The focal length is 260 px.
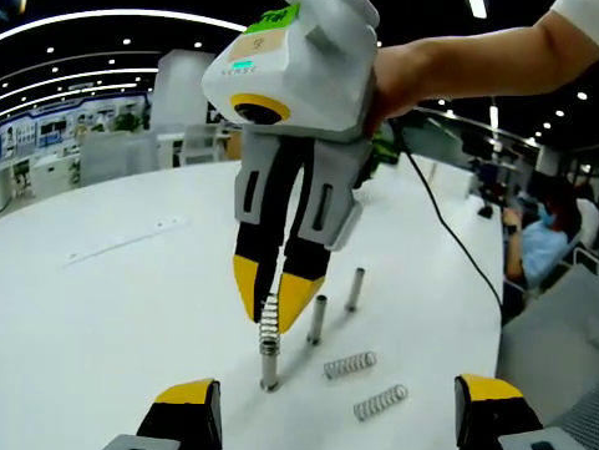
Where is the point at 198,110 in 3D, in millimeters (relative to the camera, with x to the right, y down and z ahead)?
(-2300, -2599, 5242)

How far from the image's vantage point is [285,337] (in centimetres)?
27.0

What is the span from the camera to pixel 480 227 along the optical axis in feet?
2.605

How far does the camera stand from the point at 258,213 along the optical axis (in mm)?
168

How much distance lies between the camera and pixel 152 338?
23.8 cm

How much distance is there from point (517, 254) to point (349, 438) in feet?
3.557

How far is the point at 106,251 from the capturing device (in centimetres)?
38.5

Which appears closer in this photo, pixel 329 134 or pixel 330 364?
pixel 329 134

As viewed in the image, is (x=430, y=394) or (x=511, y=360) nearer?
(x=430, y=394)

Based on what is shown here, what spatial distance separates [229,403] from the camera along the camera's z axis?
0.184 metres

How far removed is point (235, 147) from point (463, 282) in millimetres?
4499

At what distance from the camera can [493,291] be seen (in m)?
0.387

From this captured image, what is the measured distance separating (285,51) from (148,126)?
6092 millimetres

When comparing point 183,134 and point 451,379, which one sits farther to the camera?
point 183,134

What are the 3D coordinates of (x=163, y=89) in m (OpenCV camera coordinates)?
(-2.951, -2.953, 4.569)

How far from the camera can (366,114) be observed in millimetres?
141

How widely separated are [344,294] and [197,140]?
305.3 cm
